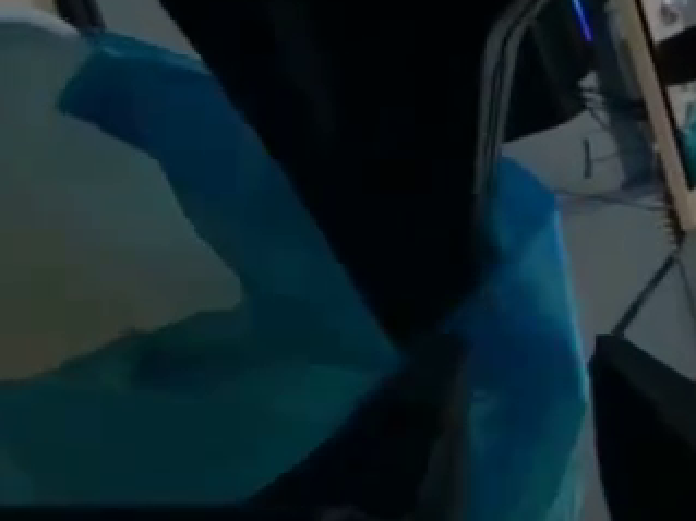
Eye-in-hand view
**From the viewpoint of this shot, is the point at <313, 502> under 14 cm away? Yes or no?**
yes

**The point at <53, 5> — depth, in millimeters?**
Around 572 mm.

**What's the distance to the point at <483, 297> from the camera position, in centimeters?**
Its depth is about 12.5 cm.

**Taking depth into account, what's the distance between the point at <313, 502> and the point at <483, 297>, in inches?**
The distance is about 2.8 in.

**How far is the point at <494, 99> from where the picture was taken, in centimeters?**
I'd say 11.2 cm.

